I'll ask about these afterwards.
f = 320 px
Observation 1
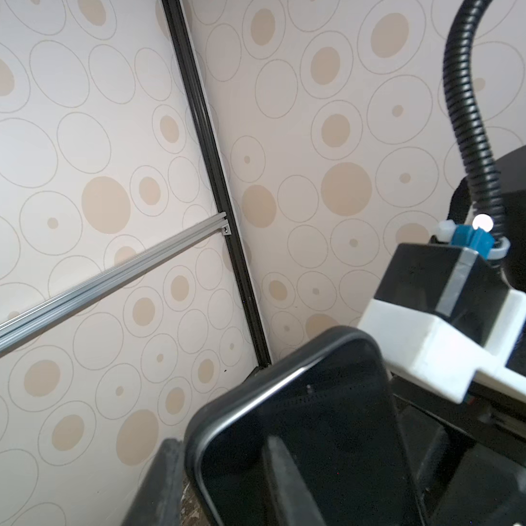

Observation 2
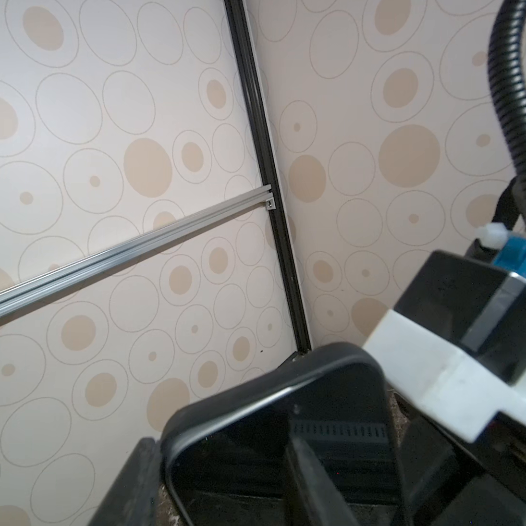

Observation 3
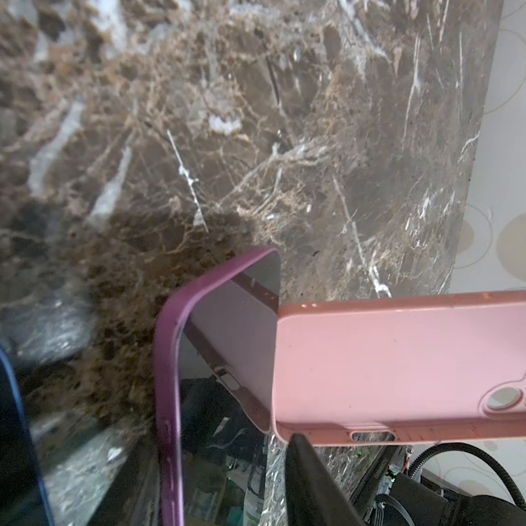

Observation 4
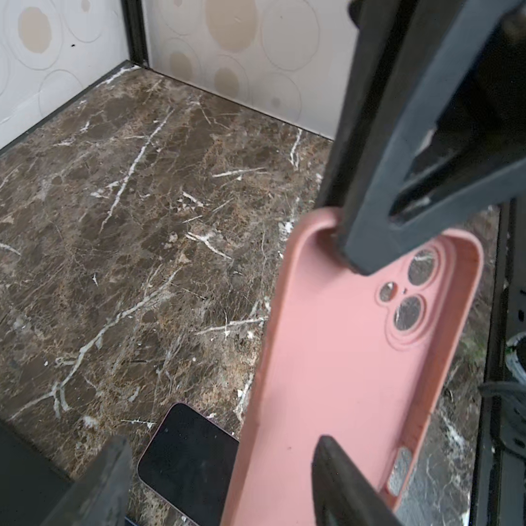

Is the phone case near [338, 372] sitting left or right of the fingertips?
Right.

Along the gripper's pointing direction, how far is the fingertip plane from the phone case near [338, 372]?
3.0 cm.

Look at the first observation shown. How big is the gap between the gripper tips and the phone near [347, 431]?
4.8 cm.

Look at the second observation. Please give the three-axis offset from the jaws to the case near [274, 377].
1.8 cm right, 1.5 cm up, 1.4 cm forward.

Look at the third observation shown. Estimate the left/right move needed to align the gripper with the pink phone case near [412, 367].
9.3 cm right.

